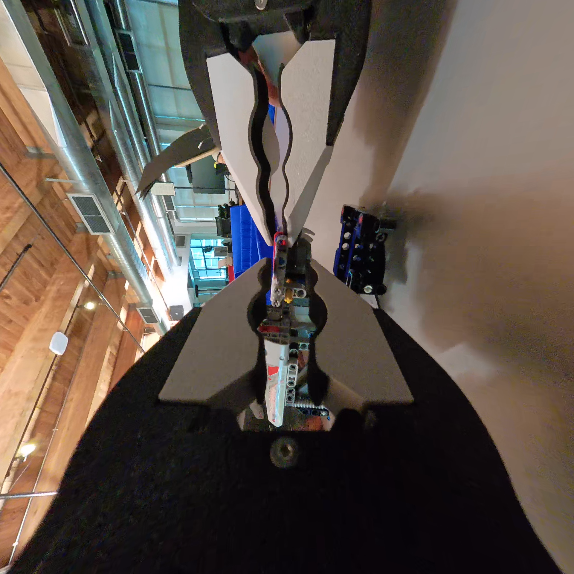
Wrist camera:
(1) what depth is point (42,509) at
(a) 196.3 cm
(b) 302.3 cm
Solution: b
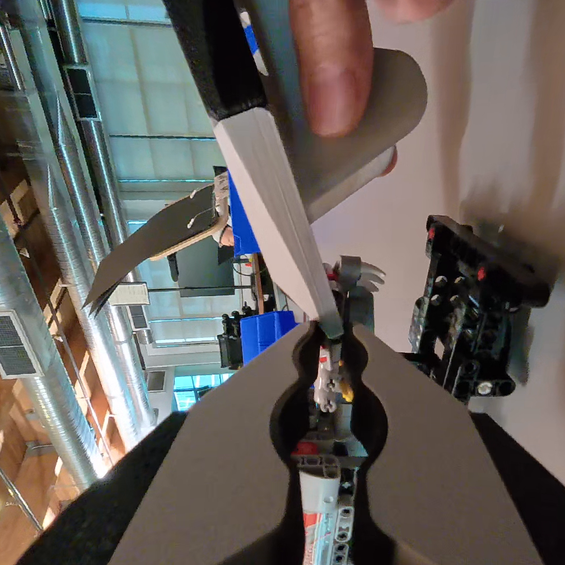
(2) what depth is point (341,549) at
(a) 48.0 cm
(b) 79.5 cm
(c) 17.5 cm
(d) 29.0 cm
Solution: c
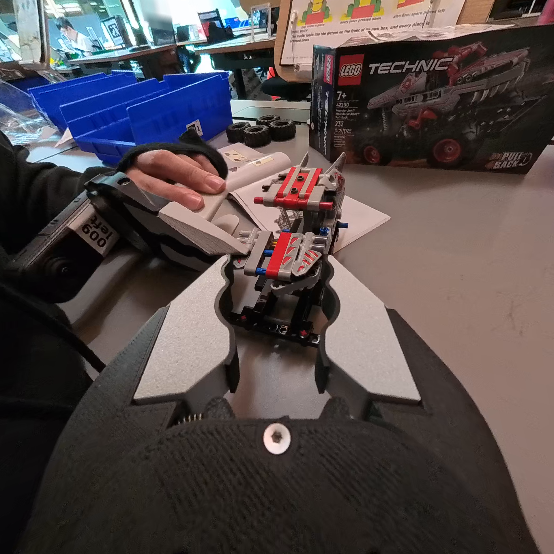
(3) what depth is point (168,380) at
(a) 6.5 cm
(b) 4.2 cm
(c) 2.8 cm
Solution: a
